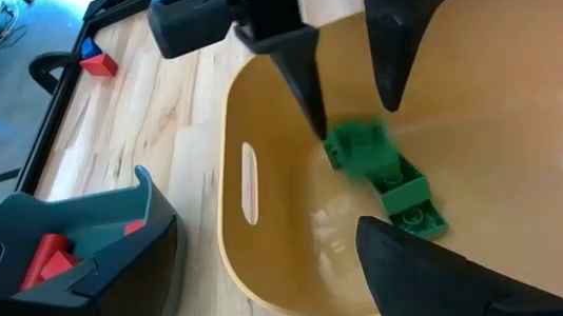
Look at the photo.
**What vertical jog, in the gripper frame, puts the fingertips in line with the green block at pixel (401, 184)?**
Down 3.5 centimeters.

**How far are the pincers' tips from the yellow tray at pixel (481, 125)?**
25.1 centimeters.

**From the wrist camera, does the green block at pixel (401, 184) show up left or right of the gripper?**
Right.

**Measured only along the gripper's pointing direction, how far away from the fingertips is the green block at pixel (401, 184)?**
12.8 centimeters.

